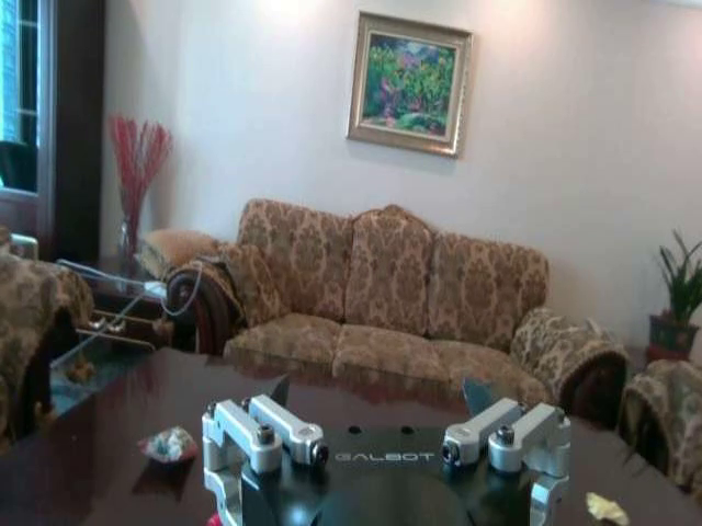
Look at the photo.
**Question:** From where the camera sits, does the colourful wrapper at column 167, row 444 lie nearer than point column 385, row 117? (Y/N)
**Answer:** Y

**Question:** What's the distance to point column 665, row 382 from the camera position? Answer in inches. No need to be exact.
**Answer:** It's about 58 inches away.

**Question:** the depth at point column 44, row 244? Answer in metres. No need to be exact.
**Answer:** Approximately 2.27 metres.

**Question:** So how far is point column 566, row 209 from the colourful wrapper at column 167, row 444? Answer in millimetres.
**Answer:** About 2708 millimetres, straight-line.

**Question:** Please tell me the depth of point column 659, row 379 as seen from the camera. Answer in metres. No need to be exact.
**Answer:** 1.49 metres.

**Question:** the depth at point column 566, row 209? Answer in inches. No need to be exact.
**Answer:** 101 inches.

